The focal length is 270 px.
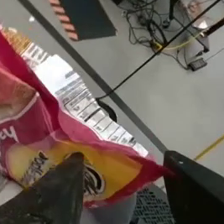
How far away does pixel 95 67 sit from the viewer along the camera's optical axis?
1.701 m

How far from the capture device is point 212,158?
2.075 metres

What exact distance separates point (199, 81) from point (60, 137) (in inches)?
100.63

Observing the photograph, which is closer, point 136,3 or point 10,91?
point 10,91

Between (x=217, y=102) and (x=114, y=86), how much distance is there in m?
1.279

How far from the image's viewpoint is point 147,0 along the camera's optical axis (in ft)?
7.941

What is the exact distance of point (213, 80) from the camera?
2.738 m

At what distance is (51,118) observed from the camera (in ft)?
0.367

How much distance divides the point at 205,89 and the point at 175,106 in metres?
0.635

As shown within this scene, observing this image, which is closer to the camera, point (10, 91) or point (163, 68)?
point (10, 91)

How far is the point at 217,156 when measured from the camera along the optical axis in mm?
2132

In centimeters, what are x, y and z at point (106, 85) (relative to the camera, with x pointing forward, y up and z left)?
(169.1, 16.5, 3.9)

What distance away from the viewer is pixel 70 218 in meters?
0.076

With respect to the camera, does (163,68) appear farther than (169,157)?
Yes

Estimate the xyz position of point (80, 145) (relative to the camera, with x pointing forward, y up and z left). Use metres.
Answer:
(0.107, -0.013, 0.013)

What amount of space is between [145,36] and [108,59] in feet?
2.010

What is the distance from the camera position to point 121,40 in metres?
2.032

